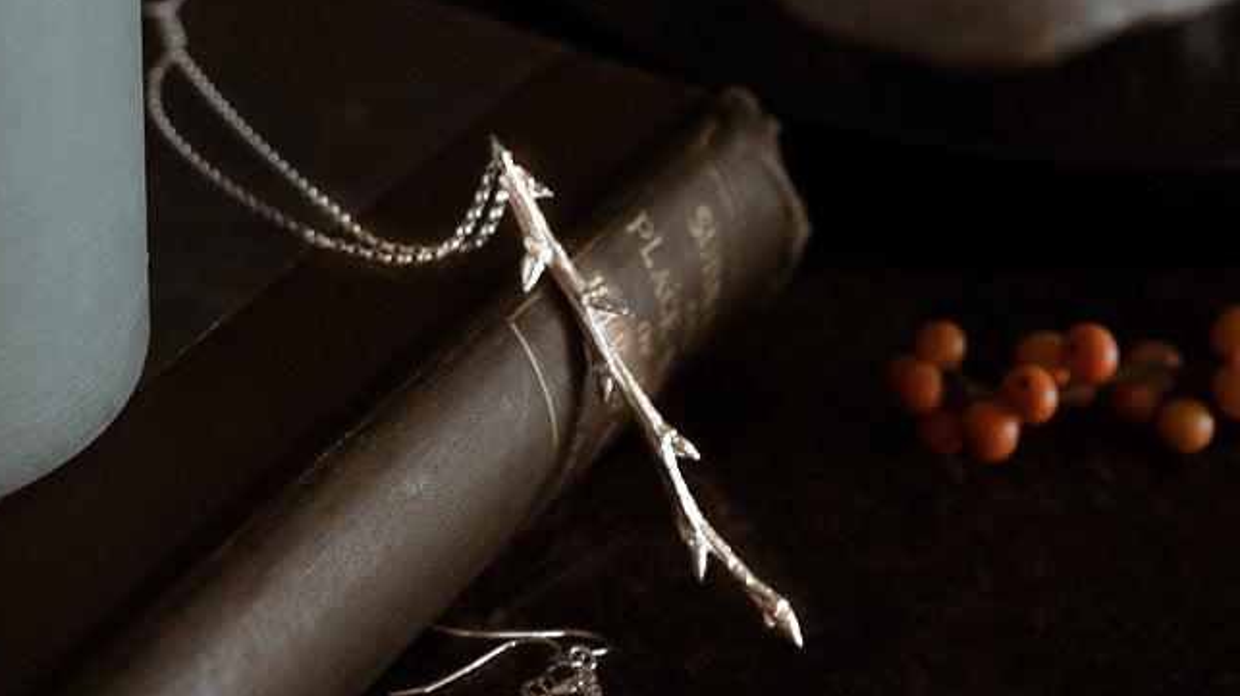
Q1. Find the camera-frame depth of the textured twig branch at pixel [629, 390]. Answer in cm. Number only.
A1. 33.0

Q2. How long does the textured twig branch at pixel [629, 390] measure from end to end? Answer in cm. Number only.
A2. 5.7

